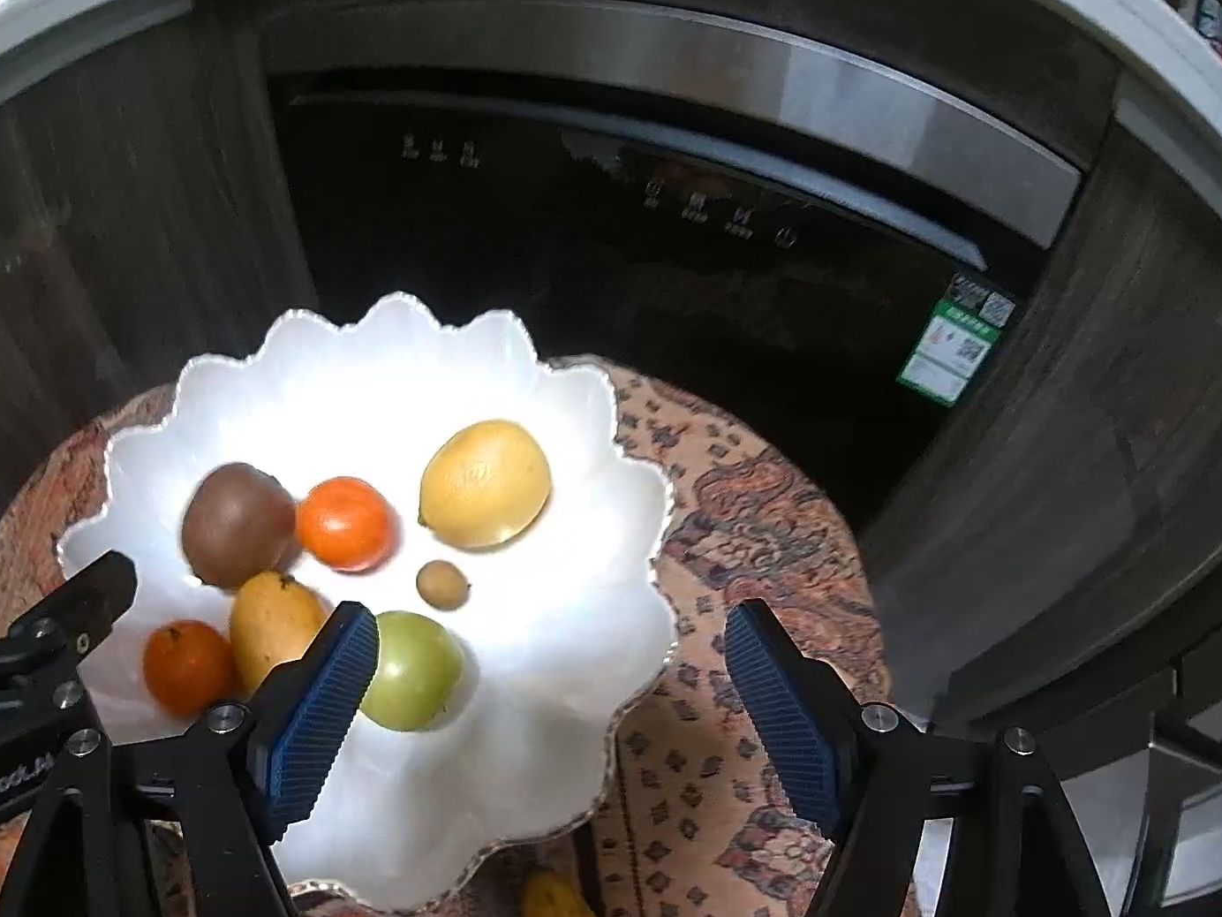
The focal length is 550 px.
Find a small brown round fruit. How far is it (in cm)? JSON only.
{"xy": [443, 582], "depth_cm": 23.3}
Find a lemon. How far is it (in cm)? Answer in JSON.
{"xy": [484, 483], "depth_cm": 23.0}
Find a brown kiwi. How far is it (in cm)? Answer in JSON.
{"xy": [238, 525], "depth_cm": 22.1}
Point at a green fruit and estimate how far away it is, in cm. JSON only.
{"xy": [414, 668], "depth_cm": 18.7}
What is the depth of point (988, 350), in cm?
23.8
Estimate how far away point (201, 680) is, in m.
0.182
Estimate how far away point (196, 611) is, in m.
0.224
